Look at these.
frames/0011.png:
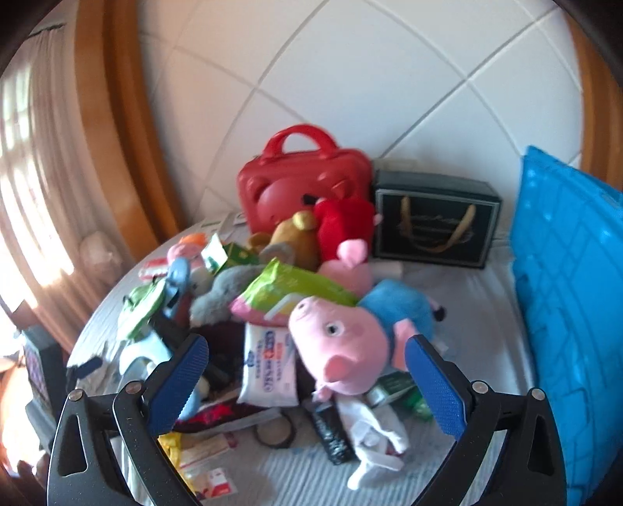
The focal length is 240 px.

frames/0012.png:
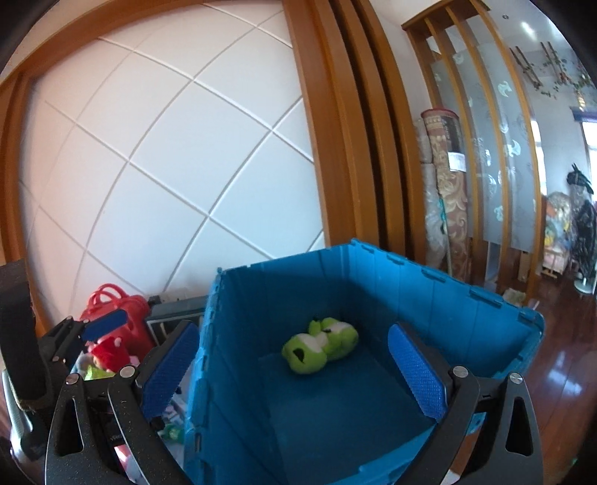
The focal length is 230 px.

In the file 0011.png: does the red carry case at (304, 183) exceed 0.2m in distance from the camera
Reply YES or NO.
YES
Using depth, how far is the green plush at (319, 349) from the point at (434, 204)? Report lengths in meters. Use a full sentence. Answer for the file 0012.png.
The straight-line distance between the green plush at (319, 349) and the point at (434, 204) is 0.87m.
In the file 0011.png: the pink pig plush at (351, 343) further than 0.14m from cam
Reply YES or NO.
YES
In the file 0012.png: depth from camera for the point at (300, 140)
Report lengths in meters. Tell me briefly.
The depth of the point at (300, 140) is 0.85m.
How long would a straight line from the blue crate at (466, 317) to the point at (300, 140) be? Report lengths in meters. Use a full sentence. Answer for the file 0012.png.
The vector from the blue crate at (466, 317) to the point at (300, 140) has a length of 0.84m.
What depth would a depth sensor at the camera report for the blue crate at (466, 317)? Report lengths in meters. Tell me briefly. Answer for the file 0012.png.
The camera depth at the blue crate at (466, 317) is 0.27m.
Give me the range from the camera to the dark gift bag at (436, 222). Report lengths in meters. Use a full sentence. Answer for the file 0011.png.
In camera coordinates, the dark gift bag at (436, 222) has a depth of 0.42m.
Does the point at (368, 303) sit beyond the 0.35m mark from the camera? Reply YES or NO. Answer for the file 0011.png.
NO
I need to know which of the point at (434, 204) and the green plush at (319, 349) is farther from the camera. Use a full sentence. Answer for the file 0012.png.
Of the pair the point at (434, 204) and the green plush at (319, 349), the one farther out is the point at (434, 204).
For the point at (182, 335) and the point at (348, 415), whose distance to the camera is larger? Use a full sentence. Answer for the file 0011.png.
Of the point at (182, 335) and the point at (348, 415), the more remote from the camera is the point at (182, 335).
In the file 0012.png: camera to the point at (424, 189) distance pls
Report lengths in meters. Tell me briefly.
The point at (424, 189) lies at roughly 0.92m from the camera.
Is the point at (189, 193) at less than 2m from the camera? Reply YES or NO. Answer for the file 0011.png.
YES
